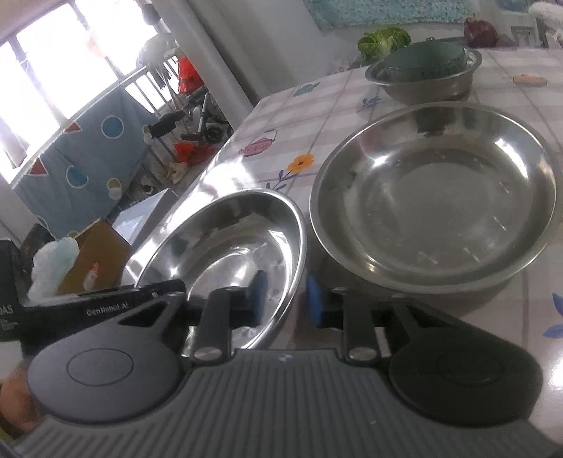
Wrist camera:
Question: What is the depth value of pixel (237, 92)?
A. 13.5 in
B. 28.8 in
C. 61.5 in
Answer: C

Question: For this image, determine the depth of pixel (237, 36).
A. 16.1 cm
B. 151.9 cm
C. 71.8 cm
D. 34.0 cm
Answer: B

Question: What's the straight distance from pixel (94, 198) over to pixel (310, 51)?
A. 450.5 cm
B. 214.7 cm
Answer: B

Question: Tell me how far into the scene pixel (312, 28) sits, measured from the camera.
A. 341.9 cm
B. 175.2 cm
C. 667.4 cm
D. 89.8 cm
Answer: B

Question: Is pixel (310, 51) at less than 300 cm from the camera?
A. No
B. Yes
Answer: B

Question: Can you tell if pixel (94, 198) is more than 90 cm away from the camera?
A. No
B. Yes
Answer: B

